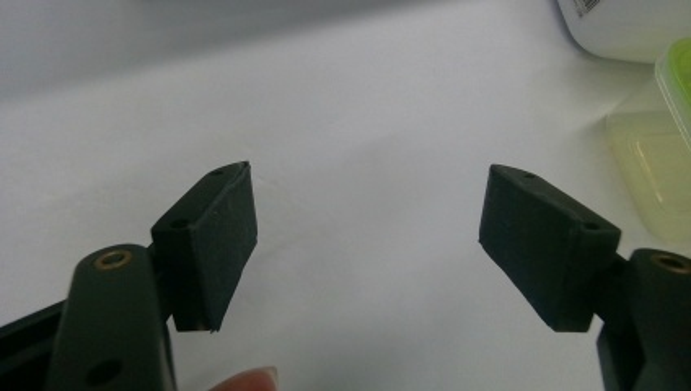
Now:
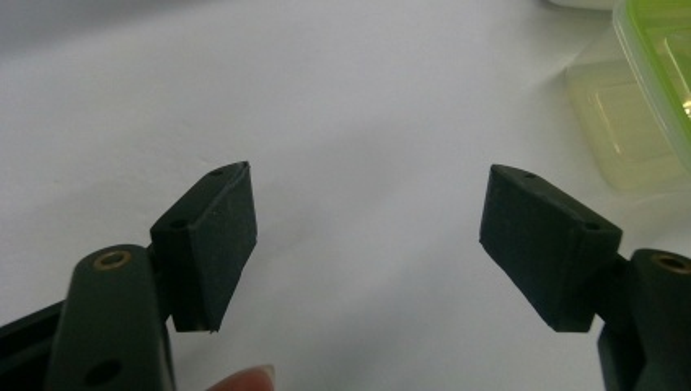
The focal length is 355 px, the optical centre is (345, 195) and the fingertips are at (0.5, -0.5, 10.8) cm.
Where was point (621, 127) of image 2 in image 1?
[664, 177]
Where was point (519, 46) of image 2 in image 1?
[558, 93]
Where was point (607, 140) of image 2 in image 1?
[648, 189]
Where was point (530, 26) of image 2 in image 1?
[570, 75]
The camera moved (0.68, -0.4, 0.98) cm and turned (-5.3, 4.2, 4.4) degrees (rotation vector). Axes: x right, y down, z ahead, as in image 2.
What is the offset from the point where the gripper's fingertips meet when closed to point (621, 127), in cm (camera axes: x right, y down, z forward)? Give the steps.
Match in image 1: (664, 177)
Lens distortion: small
With the camera's turn undone = (664, 177) rotated by (5.3, -4.2, -4.4) degrees = (620, 124)
Parallax in y = 124 − 127 = -3 px, too small to triangulate
Estimated depth ≈ 19.1 cm
Right of the camera ≈ 15.0 cm
Down from the camera ≈ -3.7 cm
From the fingertips = (right, down, depth) − fingertips = (15.0, -3.7, 19.1) − (0.5, -0.5, 10.8) = (14.5, -3.2, 8.3) cm
If I closed now, would that point be between the fingertips? no
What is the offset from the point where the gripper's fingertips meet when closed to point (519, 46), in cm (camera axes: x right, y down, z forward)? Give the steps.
Match in image 1: (558, 93)
Lens distortion: small
With the camera's turn undone = (558, 93) rotated by (5.3, -4.2, -4.4) degrees = (521, 46)
Parallax in x = 521 − 519 = 2 px, too small to triangulate
Estimated depth ≈ 21.1 cm
Right of the camera ≈ 10.4 cm
Down from the camera ≈ -9.0 cm
From the fingertips = (right, down, depth) − fingertips = (10.4, -9.0, 21.1) − (0.5, -0.5, 10.8) = (9.9, -8.5, 10.3) cm
If I closed now, would that point be between the fingertips? no
